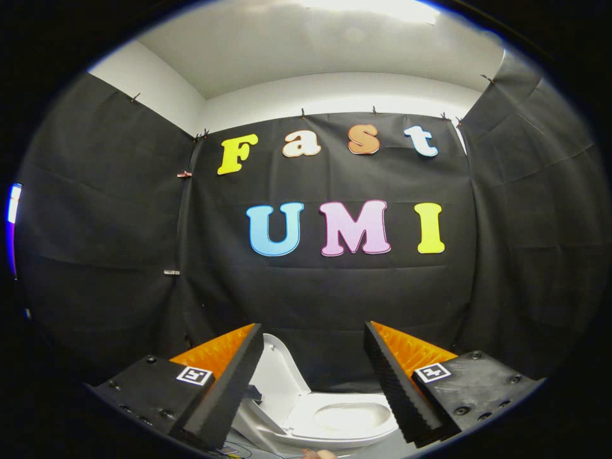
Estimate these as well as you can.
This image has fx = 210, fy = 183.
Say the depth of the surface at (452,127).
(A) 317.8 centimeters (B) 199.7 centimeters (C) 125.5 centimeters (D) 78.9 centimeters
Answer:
(C)
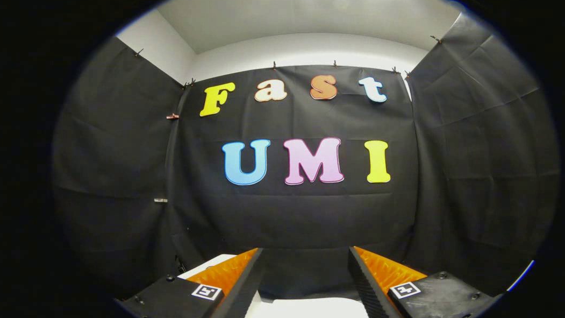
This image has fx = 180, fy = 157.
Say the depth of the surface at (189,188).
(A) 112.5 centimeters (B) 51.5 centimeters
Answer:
(A)
